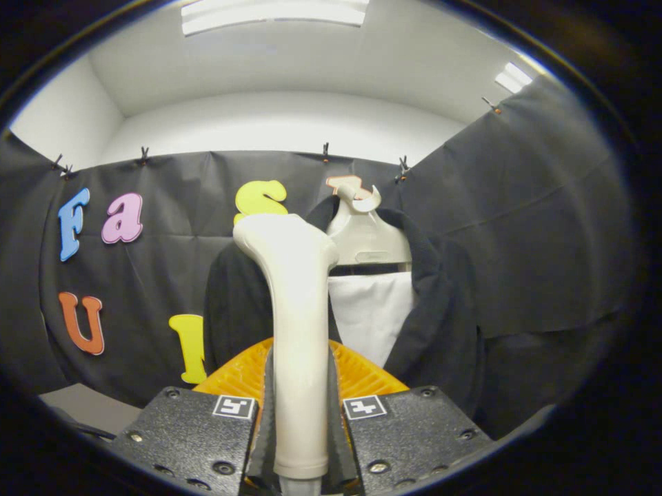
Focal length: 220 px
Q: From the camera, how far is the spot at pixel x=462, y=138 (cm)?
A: 54.9
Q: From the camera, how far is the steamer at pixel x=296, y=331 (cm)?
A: 10.7
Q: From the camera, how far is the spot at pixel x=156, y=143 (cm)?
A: 68.1
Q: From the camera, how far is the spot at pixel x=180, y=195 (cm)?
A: 62.0
